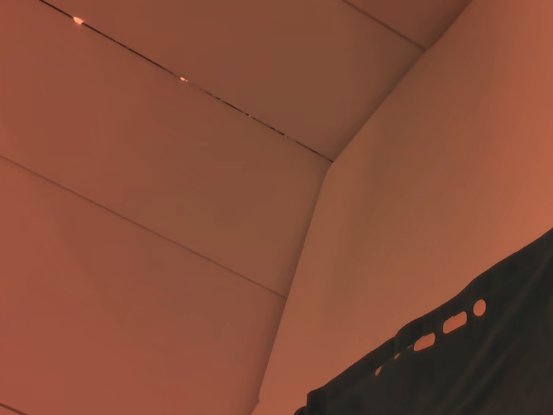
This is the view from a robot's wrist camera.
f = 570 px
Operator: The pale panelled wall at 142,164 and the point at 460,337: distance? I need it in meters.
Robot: 0.835
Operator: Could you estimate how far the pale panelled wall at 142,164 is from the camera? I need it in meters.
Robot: 1.190
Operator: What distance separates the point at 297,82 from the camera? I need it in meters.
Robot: 1.225
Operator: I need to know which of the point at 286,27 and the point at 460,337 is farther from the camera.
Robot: point at 286,27
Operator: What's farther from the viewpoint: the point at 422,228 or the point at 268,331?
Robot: point at 268,331
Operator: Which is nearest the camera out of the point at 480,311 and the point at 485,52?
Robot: point at 480,311
